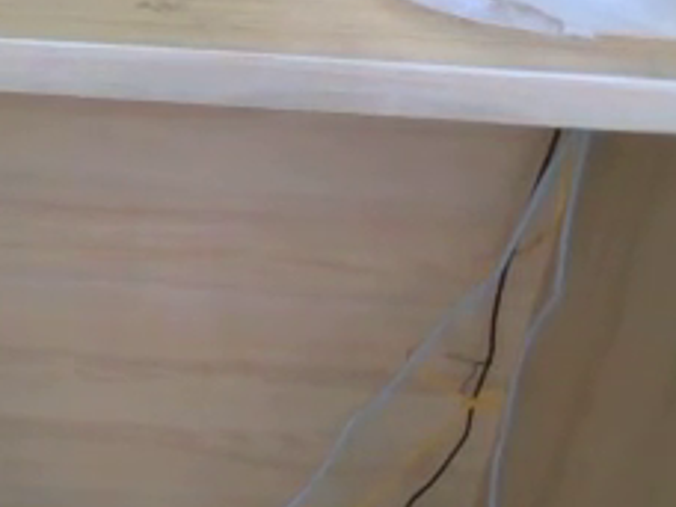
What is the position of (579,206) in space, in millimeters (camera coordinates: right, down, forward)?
(200, -40, 837)

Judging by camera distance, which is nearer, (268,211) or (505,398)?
(268,211)

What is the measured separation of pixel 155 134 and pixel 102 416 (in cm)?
36.0

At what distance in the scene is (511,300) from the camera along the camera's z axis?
938 mm

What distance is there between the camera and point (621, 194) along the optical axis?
763 millimetres

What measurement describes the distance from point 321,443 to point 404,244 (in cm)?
28.0

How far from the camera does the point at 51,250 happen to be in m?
0.903

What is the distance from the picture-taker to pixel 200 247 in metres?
0.908

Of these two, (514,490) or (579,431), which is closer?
(579,431)

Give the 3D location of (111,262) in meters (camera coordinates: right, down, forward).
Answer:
(-0.221, 0.009, 0.913)

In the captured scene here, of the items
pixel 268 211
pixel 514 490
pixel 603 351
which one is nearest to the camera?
pixel 603 351

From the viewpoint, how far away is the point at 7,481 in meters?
1.095

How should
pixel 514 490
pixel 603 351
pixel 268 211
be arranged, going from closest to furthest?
pixel 603 351
pixel 268 211
pixel 514 490

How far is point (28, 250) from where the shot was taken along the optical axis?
901 millimetres

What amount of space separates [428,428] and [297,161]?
14.24 inches

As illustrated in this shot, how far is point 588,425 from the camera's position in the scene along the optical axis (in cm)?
81.9

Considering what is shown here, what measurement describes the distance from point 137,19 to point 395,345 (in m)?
0.705

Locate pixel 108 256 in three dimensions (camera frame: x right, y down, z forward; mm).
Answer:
(-223, 3, 908)

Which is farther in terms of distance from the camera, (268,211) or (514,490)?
(514,490)

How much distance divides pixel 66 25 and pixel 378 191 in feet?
1.908

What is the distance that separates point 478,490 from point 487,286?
0.973 ft

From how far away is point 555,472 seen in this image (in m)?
0.892

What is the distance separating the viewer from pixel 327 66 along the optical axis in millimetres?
308
